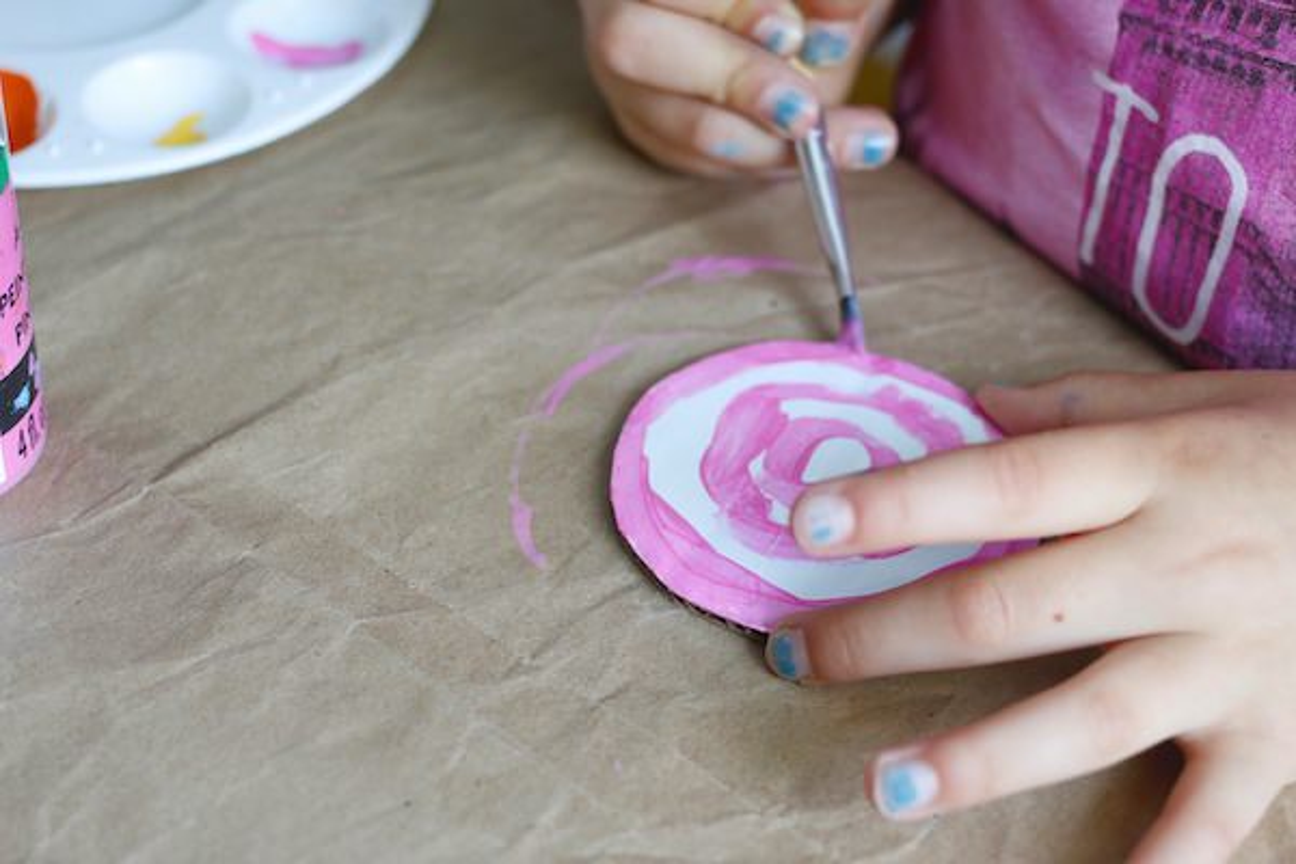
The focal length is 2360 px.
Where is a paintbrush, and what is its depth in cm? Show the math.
Position in the image: (832, 227)
Edges: (811, 130), (858, 348)
Span in pixels = sqrt((858 - 811)^2 + (348 - 130)^2) = 223 px
Actual span ≈ 4.5 cm
Distance = focal length * actual span / span in pixels = 2360 * 4.5 / 223 = 47.6 cm
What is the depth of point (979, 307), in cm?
48.0
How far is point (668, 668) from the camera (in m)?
0.400
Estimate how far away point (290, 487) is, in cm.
42.8
